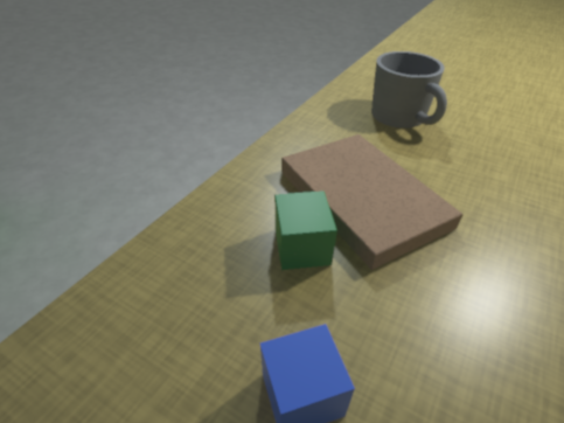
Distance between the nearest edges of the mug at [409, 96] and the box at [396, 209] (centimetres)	6.2 centimetres
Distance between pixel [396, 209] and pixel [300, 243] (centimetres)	9.0 centimetres
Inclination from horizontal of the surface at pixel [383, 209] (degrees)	0 degrees
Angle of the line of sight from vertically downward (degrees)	48 degrees
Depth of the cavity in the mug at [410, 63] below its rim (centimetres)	5.2 centimetres
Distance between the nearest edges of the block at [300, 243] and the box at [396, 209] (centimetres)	0.7 centimetres
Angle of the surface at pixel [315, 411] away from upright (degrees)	0 degrees
